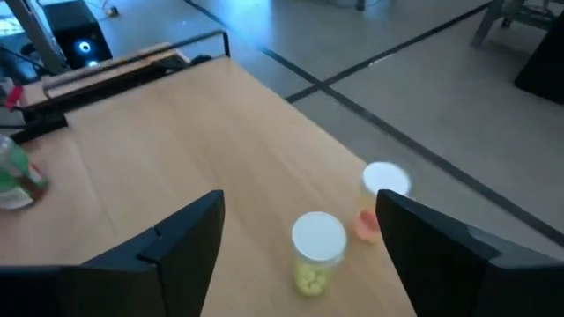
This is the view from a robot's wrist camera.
| dist the spot at 531,81 to the yellow medicine bottle at 317,251 | 8 feet |
| the spot at 474,195 camera depth | 4 feet |
| the spot at 300,33 camera range | 8 feet |
| true distance the spot at 358,63 to the spot at 451,269 | 8 feet |
| the spot at 325,59 camera distance | 7 feet |
| depth to the spot at 531,81 | 6 feet |
| the spot at 358,63 depth | 7 feet |
